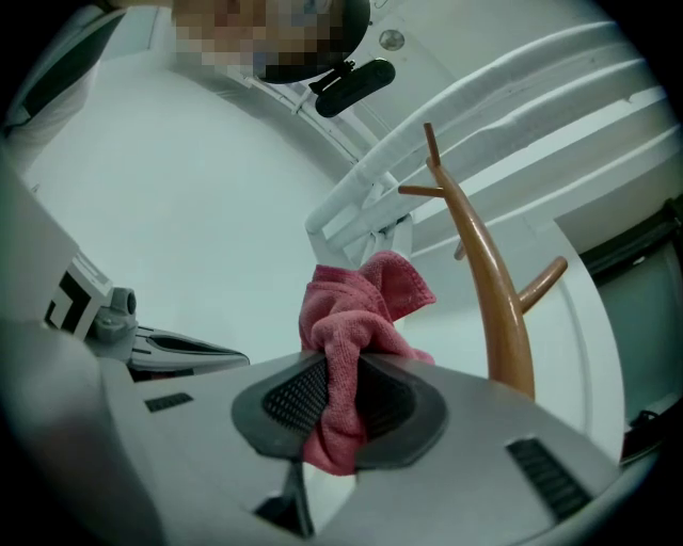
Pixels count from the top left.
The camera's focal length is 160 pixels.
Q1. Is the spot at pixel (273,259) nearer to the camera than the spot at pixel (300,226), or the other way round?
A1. the spot at pixel (273,259)

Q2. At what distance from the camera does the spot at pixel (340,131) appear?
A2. 31.0 inches

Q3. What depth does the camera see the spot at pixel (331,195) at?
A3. 25.0 inches

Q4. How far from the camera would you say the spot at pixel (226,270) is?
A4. 19.6 inches

